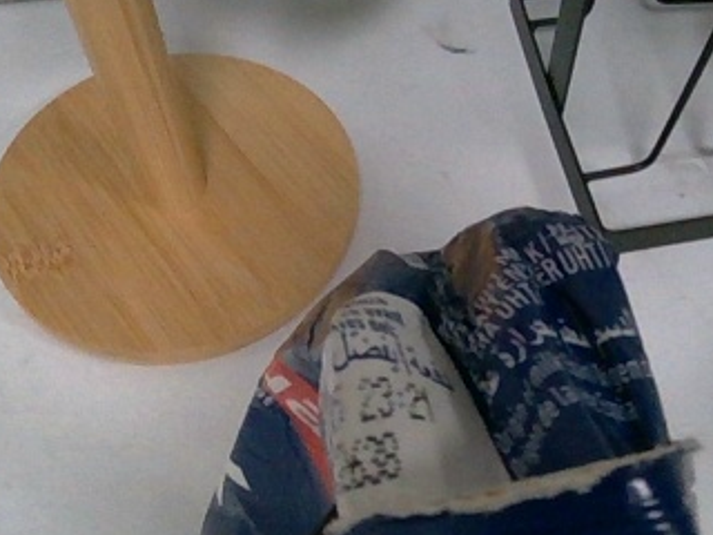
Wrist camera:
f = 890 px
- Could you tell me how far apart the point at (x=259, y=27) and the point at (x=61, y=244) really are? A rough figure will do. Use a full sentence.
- In the real scene, the point at (x=259, y=27) and the point at (x=61, y=244) are separated by 0.12 m, point to point.
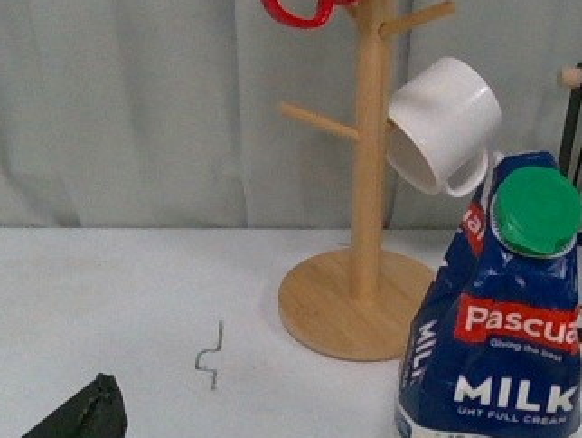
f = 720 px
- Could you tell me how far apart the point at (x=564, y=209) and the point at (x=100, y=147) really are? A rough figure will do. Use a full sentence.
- In the real scene, the point at (x=564, y=209) and the point at (x=100, y=147) are separated by 0.42 m, point to point.
